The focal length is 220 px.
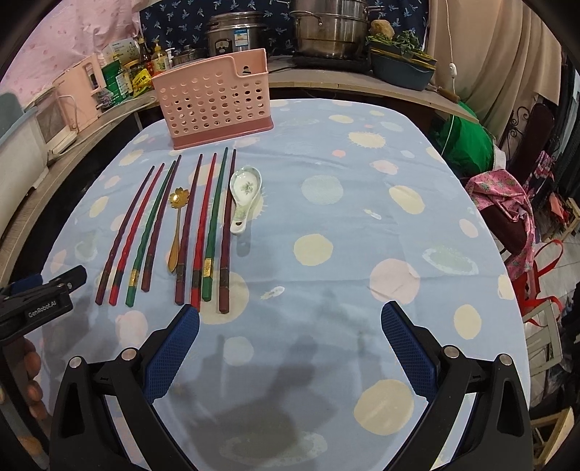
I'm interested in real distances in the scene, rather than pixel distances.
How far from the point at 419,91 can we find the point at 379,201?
0.66 metres

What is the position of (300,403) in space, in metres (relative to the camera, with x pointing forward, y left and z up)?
(0.130, -0.006, -0.113)

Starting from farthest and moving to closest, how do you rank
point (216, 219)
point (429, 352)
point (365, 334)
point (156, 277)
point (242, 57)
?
point (242, 57) > point (216, 219) > point (156, 277) > point (365, 334) > point (429, 352)

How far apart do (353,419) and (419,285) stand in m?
0.13

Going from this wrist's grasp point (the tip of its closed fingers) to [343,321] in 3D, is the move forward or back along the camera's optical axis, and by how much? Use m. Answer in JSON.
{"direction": "forward", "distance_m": 0.036}

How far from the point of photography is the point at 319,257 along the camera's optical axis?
0.656ft

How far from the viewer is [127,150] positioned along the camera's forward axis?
383 millimetres

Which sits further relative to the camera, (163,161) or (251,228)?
(163,161)

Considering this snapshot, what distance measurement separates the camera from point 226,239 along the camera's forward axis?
0.21 m

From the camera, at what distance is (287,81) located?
1.594 ft

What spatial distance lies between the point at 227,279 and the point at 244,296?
2.1cm

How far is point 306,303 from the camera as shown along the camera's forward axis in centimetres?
17.6

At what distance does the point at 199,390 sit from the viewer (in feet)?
0.44

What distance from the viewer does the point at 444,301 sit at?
16.6cm

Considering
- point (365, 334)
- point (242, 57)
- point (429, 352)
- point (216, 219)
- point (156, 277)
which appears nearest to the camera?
point (429, 352)

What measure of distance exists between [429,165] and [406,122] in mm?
189

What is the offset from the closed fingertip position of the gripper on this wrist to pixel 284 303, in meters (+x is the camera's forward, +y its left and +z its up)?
(0.048, 0.006, -0.012)

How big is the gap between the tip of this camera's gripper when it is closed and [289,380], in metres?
0.06

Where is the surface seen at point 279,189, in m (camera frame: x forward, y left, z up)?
(0.255, 0.013, 0.062)

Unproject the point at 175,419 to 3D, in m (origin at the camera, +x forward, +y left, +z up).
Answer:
(0.117, 0.091, -0.138)

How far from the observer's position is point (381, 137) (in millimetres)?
339

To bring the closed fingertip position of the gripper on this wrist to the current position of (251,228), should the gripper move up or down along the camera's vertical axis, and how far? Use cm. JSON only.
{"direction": "up", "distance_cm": 5.2}

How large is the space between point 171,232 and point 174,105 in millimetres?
227

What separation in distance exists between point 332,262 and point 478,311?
0.525ft

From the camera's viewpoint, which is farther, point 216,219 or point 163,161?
point 163,161

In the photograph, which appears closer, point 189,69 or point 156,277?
point 156,277

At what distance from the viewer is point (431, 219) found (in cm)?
22.3
